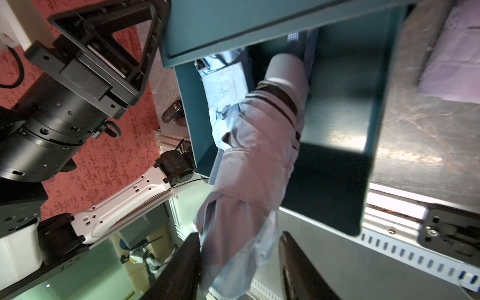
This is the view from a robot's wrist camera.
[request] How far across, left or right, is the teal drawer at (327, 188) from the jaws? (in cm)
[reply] It's 8.7 centimeters to the right.
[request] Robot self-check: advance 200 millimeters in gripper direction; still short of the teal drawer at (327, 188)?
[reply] No
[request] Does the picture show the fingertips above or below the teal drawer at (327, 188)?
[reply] The fingertips appear below the teal drawer at (327, 188) in the picture.
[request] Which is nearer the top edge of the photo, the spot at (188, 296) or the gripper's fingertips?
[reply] The gripper's fingertips are nearer the top of the photo than the spot at (188, 296).
